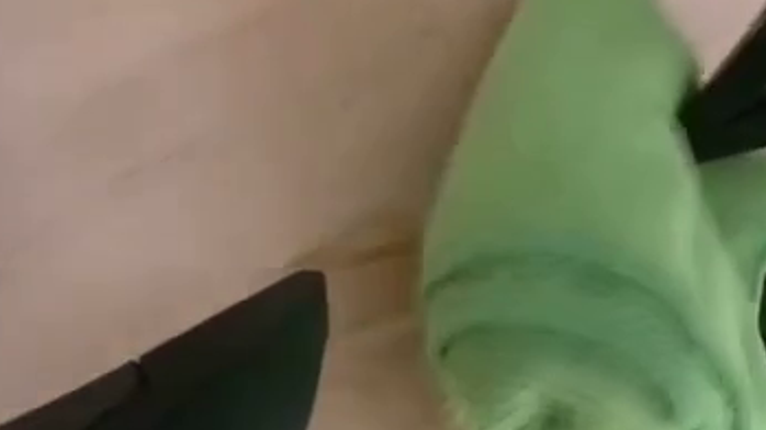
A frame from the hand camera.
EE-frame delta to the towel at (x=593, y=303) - right: 9 mm / down: 14 mm / forward: 22 mm
